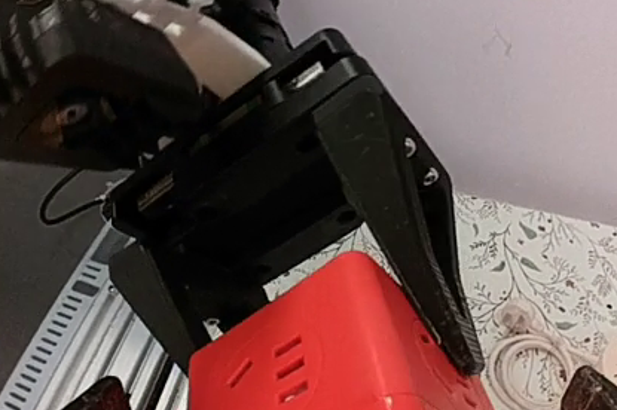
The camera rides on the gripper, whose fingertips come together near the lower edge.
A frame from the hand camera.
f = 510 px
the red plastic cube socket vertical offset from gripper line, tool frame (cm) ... up: 0.9
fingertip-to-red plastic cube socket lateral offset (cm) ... left: 0.3
